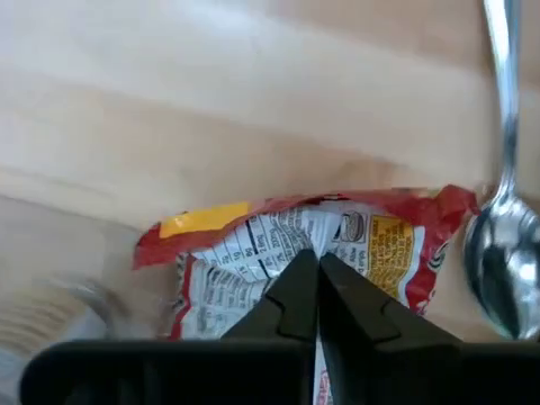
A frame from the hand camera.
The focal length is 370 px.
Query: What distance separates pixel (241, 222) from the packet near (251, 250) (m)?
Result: 0.010 m.
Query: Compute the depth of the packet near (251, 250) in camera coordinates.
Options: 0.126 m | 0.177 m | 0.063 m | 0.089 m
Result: 0.126 m
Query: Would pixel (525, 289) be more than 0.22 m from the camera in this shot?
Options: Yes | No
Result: No
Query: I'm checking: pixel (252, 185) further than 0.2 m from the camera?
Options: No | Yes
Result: No
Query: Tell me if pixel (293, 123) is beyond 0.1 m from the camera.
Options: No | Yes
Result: Yes
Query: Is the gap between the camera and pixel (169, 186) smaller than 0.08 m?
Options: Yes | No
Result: No
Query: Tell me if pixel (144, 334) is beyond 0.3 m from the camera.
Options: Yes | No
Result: No
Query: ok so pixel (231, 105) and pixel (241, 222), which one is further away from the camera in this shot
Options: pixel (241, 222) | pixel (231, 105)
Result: pixel (231, 105)
